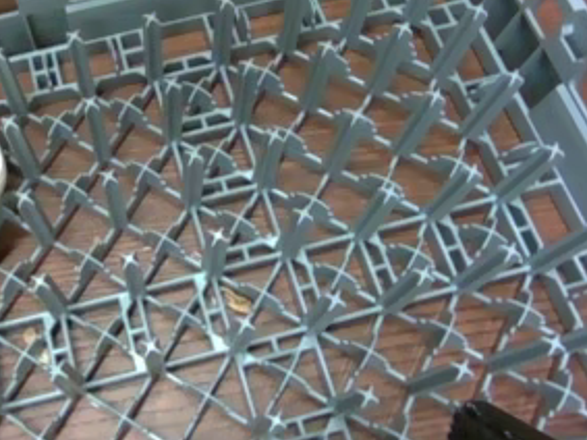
Who's closer to the camera, the point at x=403, y=71 or the point at x=206, y=258?
point at x=206, y=258

How far is the point at x=175, y=156 away from the point at x=496, y=177? In inches, please. Digits only.
9.0

What's the depth to the point at x=426, y=200? In inches, please. Digits only.
19.8

For this image, is the point at x=476, y=320 less than 10 inches away from the camera?
No

Depth estimate for the point at x=175, y=156, please. In inches, please. Digits only.
18.9

Let me check the distance from the point at x=403, y=71 to the point at x=206, y=258. In inches, please. Digits only.
8.7

what depth is the point at x=310, y=92 at
In inches, please. Digits only.
19.1

